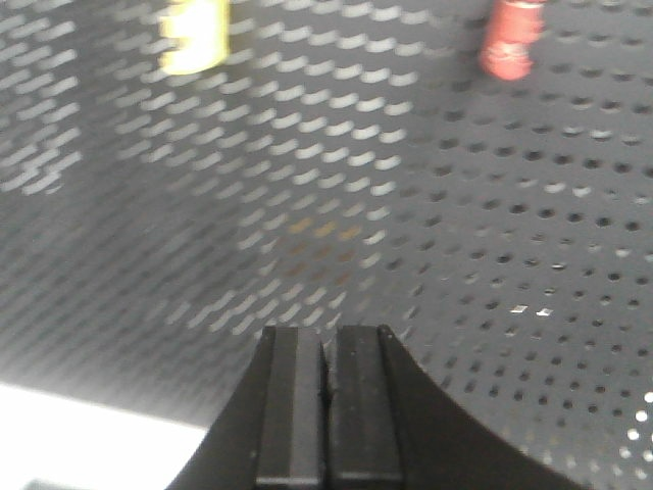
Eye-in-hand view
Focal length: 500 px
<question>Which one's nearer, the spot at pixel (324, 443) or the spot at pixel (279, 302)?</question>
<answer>the spot at pixel (324, 443)</answer>
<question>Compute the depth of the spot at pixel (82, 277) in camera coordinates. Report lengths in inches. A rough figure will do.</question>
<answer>14 in</answer>
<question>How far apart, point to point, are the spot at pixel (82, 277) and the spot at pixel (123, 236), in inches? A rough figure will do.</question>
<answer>2 in</answer>
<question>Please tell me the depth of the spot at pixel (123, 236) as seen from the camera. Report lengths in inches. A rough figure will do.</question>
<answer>13 in</answer>
